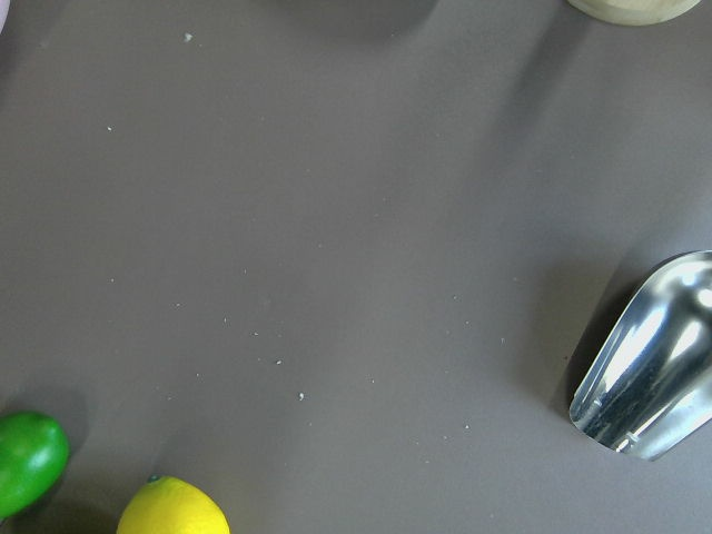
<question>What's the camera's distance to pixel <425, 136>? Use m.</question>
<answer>It's about 0.359 metres away.</answer>
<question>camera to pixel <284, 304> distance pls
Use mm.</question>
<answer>That's 349 millimetres.</answer>
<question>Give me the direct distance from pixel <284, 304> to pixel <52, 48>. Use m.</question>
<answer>That's roughly 0.236 metres.</answer>
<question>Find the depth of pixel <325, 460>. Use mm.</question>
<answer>About 346 millimetres from the camera.</answer>
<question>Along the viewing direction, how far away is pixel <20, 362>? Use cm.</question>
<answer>Maybe 33.9 centimetres.</answer>
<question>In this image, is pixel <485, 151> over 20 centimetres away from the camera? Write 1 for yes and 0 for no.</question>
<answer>1</answer>
